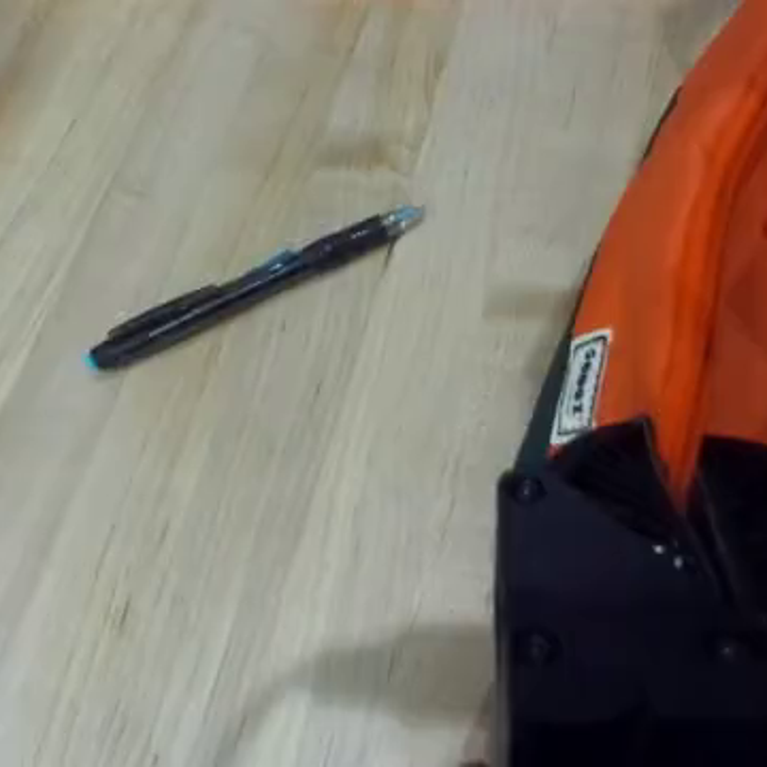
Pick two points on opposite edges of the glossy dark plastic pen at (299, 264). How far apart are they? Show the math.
Physical size ~ 14.7 cm
Edge pixels: (87, 361), (421, 209)
Size in the image = sqrt((421 - 87)**2 + (361 - 209)**2) = 367 px
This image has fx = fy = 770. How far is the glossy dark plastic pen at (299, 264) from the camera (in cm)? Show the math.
Depth = focal length * physical size / size in the image = 770 * 14.7 / 367 = 30.8 cm
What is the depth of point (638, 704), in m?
0.10
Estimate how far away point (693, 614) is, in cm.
11.6
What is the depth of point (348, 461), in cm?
28.7
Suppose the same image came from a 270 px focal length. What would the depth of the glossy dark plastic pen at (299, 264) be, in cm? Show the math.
Depth = focal length * physical size / size in the image = 270 * 14.7 / 367 = 10.8 cm
